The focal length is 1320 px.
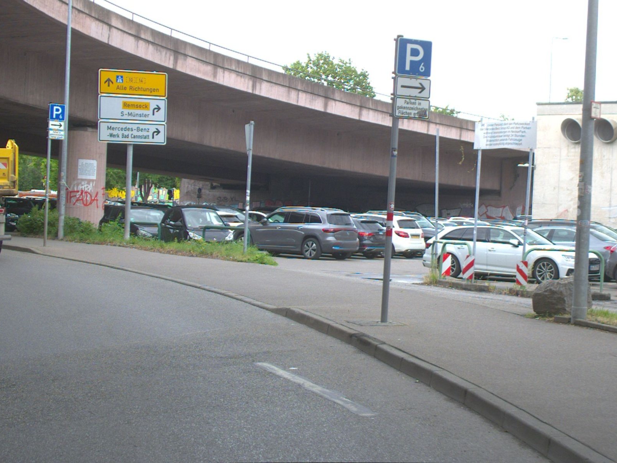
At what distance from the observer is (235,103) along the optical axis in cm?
6202

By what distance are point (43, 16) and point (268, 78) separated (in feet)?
53.6

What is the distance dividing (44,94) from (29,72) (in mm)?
1458

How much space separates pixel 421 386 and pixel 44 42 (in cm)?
3975

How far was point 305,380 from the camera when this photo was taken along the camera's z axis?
1159 cm

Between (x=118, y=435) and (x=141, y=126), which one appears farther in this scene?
(x=141, y=126)

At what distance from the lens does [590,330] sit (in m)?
15.4

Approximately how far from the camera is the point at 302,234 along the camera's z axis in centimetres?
4349

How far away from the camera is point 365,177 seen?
77.8 m

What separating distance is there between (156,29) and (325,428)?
43.3m

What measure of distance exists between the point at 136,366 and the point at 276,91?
4754 centimetres

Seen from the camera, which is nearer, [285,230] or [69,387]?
[69,387]

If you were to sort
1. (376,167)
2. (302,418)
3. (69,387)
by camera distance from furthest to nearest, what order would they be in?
(376,167) > (69,387) > (302,418)

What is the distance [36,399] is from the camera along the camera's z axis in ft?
34.4

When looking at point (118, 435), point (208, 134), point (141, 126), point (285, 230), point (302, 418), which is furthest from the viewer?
point (208, 134)

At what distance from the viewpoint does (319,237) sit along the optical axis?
43.2 m

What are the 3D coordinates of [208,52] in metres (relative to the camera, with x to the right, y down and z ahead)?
(-4.13, -7.35, 54.63)

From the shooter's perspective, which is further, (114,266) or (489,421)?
(114,266)

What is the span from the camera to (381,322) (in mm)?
15539

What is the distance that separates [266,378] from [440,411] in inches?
93.8

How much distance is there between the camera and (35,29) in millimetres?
46081

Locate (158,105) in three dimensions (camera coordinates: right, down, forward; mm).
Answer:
(-4291, -3570, 37864)

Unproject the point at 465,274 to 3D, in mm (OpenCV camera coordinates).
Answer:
(4053, 1113, 34056)
